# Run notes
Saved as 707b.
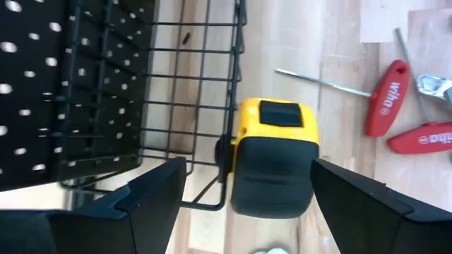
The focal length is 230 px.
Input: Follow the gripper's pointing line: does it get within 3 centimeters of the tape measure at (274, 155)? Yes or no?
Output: Yes.
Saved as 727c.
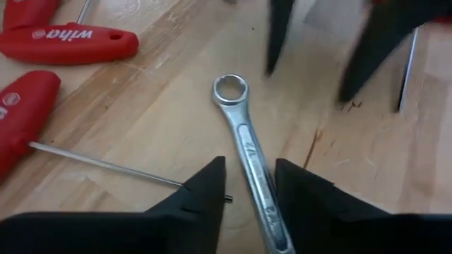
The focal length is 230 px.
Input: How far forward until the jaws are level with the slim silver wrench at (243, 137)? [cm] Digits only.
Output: 1.5
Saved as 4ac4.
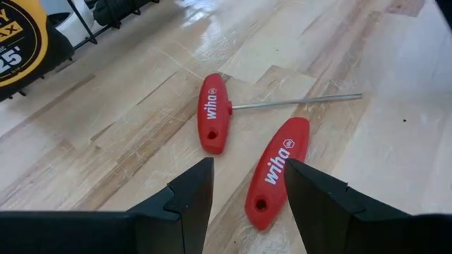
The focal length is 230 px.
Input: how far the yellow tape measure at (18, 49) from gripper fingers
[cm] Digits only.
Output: 16.5
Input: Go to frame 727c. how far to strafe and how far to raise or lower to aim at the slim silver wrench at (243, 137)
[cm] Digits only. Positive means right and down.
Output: -0.2, -1.0
